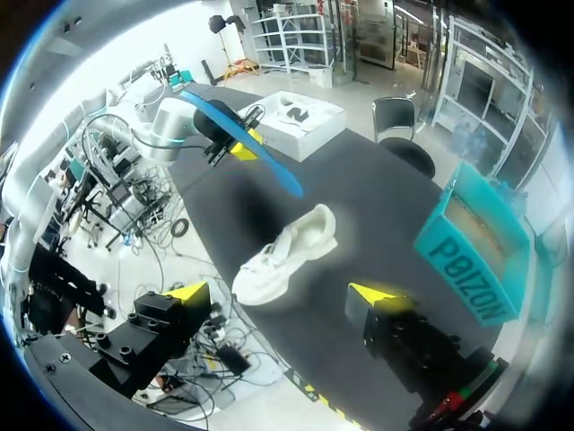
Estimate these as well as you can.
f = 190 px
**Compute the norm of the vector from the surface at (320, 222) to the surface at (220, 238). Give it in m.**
Roughly 0.294m.

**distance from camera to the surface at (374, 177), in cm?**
Approximately 55.0cm.

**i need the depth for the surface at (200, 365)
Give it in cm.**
The surface at (200, 365) sits about 82.1cm away.

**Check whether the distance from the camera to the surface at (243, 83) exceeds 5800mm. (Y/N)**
N

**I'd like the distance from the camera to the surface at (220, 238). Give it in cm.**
Somewhere near 52.7cm.

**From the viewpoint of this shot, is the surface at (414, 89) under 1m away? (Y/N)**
N

